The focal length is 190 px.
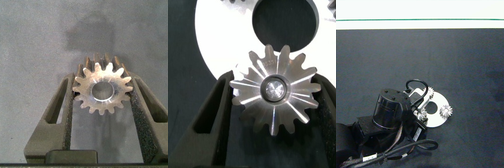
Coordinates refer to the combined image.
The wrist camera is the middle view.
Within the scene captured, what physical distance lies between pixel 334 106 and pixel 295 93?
2.1cm

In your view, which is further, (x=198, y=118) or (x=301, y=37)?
(x=301, y=37)

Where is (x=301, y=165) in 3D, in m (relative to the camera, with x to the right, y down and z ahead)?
(0.039, 0.066, 0.150)

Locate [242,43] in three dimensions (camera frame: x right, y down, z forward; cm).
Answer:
(-0.7, -3.1, 14.5)

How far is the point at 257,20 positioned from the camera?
6.03 inches

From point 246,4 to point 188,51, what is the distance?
0.194 ft

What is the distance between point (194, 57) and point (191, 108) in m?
0.041

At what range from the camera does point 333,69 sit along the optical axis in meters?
0.142

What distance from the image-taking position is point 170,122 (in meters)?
0.152

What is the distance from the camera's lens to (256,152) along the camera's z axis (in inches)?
5.93

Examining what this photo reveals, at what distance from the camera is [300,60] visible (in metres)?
0.101

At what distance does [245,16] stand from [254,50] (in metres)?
0.027

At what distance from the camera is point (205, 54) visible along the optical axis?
146 mm

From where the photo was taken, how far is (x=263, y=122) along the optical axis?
9.7 centimetres

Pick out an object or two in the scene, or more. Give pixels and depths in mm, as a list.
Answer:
- larger gear [274,95]: 99 mm
- white disc plate [216,43]: 146 mm

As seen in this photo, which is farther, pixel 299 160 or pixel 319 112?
pixel 299 160

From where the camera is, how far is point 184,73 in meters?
0.152

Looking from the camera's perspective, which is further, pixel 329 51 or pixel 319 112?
pixel 329 51
